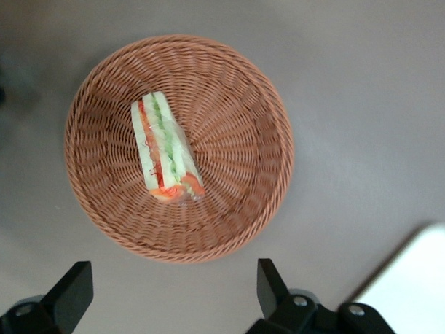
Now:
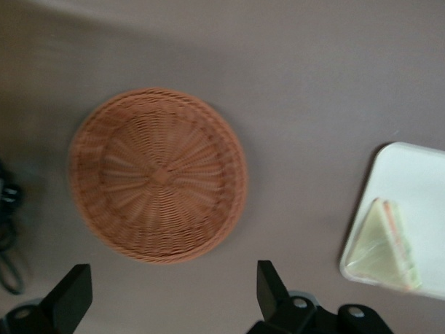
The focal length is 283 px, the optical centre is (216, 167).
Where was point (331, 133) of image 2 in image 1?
[386, 189]
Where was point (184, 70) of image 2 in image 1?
[263, 45]
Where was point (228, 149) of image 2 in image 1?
[273, 157]
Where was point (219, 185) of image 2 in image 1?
[242, 192]
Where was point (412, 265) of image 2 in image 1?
out of view
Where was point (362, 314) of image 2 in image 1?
on the gripper
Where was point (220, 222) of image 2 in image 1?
[226, 235]
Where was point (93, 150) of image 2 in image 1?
[116, 87]
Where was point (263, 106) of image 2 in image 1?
[330, 126]
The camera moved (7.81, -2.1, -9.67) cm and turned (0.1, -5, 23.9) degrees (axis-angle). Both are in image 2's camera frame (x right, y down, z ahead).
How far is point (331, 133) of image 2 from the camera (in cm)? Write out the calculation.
Match in image 1: (386, 189)
Lens distortion: small
Corrected for the turn = (386, 189) rotated by (-0.1, 5, -23.9) degrees = (415, 111)
Parallax in x = 415 − 331 = 84 px
Pixels from centre = 415 − 216 = 199 px
Depth = (focal length × move right − pixels from centre × move ahead) ÷ parallax = (283 × 7.81 − 199 × (-9.67)) ÷ 84 = (2210.23 − (-1924.33)) ÷ 84 = 4134.56 ÷ 84 = 49.2 cm
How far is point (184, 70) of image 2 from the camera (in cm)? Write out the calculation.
Match in image 1: (263, 45)
Lens distortion: small
Corrected for the turn = (263, 45) rotated by (-0.1, 5, -23.9) degrees = (234, 31)
Parallax in x = 234 − 184 = 50 px
Pixels from centre = 234 − 216 = 18 px
Depth = (focal length × move right − pixels from centre × move ahead) ÷ parallax = (283 × 7.81 − 18 × (-9.67)) ÷ 50 = (2210.23 − (-174.06)) ÷ 50 = 2384.29 ÷ 50 = 47.7 cm
